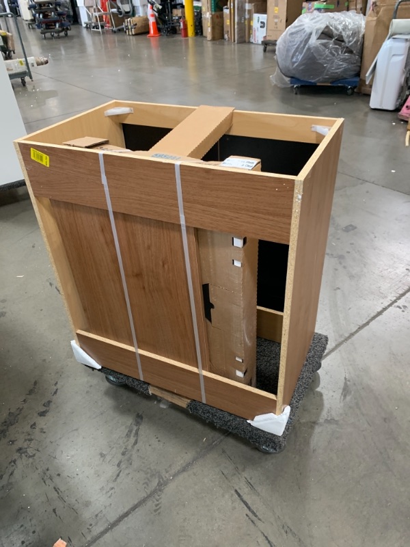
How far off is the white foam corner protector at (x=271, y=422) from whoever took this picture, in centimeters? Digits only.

184.3

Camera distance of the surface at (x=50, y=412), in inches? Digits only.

87.5

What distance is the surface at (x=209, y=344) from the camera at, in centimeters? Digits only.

191.3

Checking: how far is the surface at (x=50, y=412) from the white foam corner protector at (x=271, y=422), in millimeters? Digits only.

890

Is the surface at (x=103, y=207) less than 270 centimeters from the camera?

yep

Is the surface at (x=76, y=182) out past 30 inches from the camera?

yep

